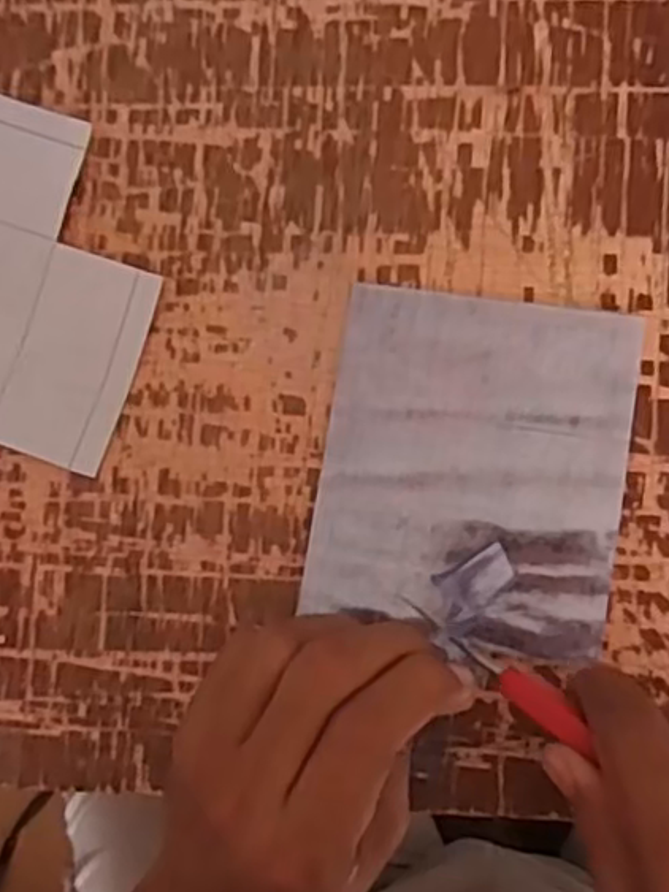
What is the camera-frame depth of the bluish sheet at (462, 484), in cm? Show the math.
Edge pixels: (510, 301), (459, 659)
Actual size across the view ~ 12.9 cm
Size in the image = sqrt((510 - 459)**2 + (659 - 301)**2) = 362 px
Focal length ~ 950 px
Depth = focal length * actual size / size in the image = 950 * 12.9 / 362 = 33.9 cm
